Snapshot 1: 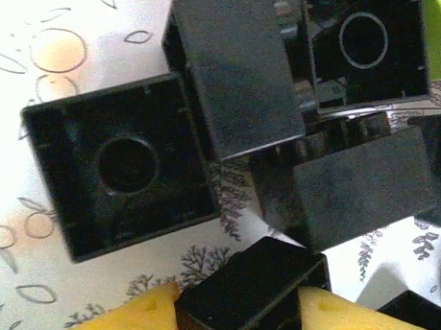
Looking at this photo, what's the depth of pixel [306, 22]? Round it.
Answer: About 8 cm.
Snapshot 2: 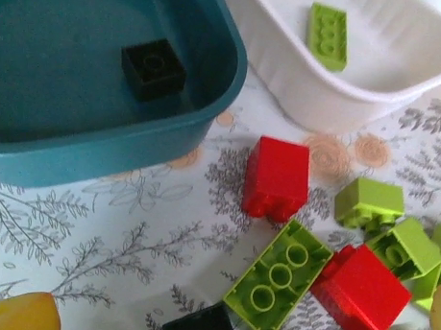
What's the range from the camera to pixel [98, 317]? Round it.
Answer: About 19 cm.
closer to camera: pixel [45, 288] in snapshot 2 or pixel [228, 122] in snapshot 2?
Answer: Pixel [45, 288] in snapshot 2.
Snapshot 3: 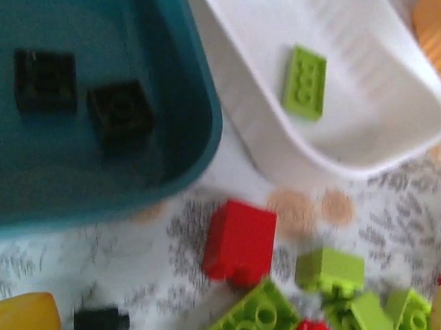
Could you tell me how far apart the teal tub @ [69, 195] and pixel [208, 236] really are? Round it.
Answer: About 8 cm.
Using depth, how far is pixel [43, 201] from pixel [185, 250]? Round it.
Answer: About 9 cm.
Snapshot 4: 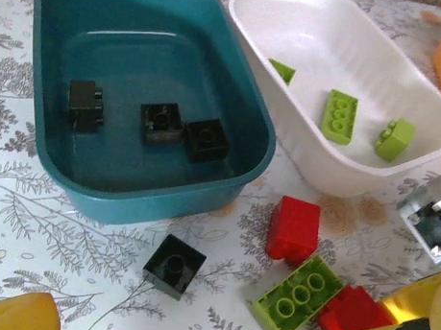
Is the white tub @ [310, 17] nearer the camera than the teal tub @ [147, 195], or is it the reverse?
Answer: The teal tub.
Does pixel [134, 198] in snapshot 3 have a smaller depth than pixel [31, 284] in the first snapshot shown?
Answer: Nope.
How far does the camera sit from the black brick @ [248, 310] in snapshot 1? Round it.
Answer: About 8 cm.
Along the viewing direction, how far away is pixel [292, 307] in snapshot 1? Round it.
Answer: About 8 cm.
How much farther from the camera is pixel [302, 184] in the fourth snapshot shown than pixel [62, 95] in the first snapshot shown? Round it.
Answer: 25 cm.
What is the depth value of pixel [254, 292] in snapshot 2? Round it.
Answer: About 20 cm.
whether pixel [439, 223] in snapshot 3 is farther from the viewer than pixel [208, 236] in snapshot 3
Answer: Yep.
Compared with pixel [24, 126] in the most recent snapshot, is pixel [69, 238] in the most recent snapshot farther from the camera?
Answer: Nope.
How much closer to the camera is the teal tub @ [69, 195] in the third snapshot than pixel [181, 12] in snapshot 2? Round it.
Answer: 6 cm.
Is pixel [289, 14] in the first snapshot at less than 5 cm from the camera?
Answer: Nope.
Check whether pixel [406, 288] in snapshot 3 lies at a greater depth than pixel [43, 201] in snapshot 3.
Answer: Yep.
